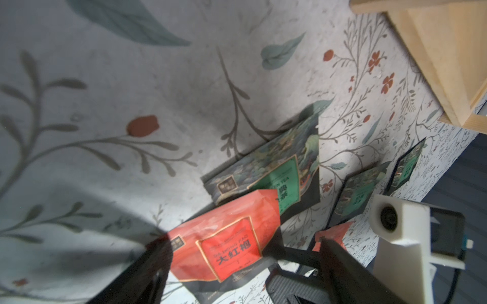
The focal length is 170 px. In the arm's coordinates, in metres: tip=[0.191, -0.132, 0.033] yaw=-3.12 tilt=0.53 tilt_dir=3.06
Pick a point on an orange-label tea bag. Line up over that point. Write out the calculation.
Orange-label tea bag: at (226, 237)
Where the gripper would land: (229, 223)
Error right in the image ≈ -0.002 m
Error up in the image ≈ -0.011 m
Image right, in the arm's axes = (cos(yaw), sin(yaw)) = (cos(-3.12), sin(-3.12)) = (-1.000, -0.022)
Image up, in the arm's axes = (-sin(yaw), cos(yaw)) = (0.022, -1.000)
Move = error right * image right + error up * image up = -0.002 * (-1.000, -0.022) + (-0.011) * (0.022, -1.000) = (0.002, 0.011) m
Goal = tip + move = (0.191, -0.132) + (0.002, 0.011) = (0.193, -0.121) m
Length of the move = sqrt(0.002^2 + 0.011^2) = 0.011 m
Lined up already (within 0.02 m)? 0.011 < 0.02, so yes
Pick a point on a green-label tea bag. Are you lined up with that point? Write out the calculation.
Green-label tea bag: at (265, 171)
Where the gripper would land: (229, 223)
Error right in the image ≈ 0.027 m
Error up in the image ≈ 0.028 m
Image right, in the arm's axes = (cos(yaw), sin(yaw)) = (cos(-3.12), sin(-3.12)) = (-1.000, -0.022)
Image up, in the arm's axes = (-sin(yaw), cos(yaw)) = (0.022, -1.000)
Move = error right * image right + error up * image up = 0.027 * (-1.000, -0.022) + 0.028 * (0.022, -1.000) = (-0.026, -0.029) m
Goal = tip + move = (0.191, -0.132) + (-0.026, -0.029) = (0.165, -0.161) m
Length of the move = sqrt((-0.026)^2 + (-0.029)^2) = 0.039 m
Lined up (within 0.02 m)? 0.039 >= 0.02, so no
